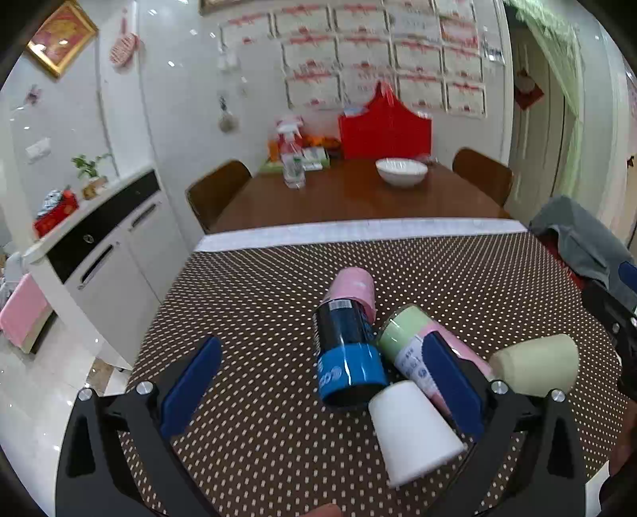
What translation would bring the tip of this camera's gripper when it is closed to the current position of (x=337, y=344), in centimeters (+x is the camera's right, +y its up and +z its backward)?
(1.7, -4.2, -10.2)

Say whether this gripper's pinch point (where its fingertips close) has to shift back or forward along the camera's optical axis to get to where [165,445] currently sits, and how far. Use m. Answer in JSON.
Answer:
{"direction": "back", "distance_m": 0.088}

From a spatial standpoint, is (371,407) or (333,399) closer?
(371,407)

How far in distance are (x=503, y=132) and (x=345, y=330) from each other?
158.8cm

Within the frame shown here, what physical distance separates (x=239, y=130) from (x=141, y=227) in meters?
0.744

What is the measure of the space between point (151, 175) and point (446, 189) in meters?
1.505

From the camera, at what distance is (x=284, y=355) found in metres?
0.296

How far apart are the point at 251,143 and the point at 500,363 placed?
1324mm

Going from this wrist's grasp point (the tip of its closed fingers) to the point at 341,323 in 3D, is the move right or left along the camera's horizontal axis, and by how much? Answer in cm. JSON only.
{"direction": "right", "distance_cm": 2.2}

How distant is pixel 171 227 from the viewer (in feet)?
4.393

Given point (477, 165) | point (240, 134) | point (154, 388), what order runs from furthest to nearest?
point (240, 134) > point (477, 165) > point (154, 388)

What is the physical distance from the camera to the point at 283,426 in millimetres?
223

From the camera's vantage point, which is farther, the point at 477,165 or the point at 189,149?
the point at 189,149

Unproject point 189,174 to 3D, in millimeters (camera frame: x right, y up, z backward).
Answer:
(-772, 541, -1223)

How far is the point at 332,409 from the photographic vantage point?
23.5cm

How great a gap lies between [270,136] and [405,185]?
79.2cm

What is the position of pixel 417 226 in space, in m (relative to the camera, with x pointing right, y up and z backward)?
(0.215, 0.088, -0.512)

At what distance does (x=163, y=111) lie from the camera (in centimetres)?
96.4

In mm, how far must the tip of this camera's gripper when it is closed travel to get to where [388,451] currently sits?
132

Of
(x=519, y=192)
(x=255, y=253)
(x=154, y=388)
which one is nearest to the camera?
(x=154, y=388)

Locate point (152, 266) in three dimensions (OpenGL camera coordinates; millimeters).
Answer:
(-950, -1, -1154)

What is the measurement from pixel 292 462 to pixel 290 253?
364 mm

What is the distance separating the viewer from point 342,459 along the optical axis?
0.188m

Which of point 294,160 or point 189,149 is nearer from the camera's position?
point 294,160

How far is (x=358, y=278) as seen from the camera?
31.5 cm

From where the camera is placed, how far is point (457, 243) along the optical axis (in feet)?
1.476

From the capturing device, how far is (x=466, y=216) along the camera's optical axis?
0.535 metres
